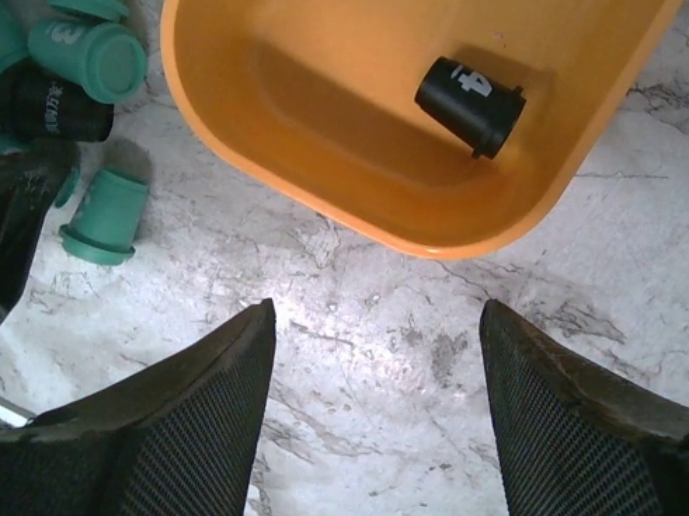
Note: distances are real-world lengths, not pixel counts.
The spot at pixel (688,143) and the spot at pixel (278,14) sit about 8 inches from each other.
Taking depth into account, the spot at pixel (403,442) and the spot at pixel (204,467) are 9 inches apart.
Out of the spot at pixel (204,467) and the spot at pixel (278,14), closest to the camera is the spot at pixel (204,467).
